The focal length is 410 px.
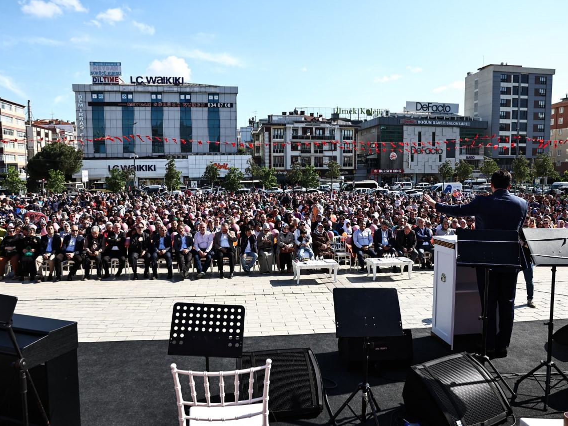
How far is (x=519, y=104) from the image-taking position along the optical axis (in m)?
74.6

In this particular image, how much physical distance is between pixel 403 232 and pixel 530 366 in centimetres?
691

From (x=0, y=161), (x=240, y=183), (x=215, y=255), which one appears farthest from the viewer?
(x=0, y=161)

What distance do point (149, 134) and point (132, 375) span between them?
2806 inches

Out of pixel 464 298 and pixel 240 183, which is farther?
pixel 240 183

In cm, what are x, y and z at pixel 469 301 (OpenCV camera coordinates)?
(252, 120, 551)

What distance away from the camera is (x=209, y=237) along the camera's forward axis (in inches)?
425

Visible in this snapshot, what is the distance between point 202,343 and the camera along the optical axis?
12.2 ft

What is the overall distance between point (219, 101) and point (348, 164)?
25313 mm

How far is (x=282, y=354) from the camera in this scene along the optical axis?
13.8 ft

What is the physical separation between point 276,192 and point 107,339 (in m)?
40.4

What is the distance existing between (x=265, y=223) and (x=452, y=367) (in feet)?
26.6

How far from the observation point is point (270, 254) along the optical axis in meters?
10.8

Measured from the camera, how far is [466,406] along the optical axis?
3435 mm

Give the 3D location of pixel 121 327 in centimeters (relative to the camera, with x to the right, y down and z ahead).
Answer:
(-256, 181, 652)

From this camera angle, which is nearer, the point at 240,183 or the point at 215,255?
the point at 215,255

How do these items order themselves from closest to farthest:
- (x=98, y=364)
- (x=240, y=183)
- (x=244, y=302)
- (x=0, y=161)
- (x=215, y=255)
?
(x=98, y=364)
(x=244, y=302)
(x=215, y=255)
(x=240, y=183)
(x=0, y=161)

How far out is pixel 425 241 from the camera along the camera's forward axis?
38.4 feet

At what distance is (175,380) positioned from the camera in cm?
265

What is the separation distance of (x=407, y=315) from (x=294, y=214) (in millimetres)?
9905

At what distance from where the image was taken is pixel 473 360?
389cm

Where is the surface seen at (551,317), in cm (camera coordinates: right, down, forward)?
(271, 106, 408)

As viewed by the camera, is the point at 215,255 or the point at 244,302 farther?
the point at 215,255
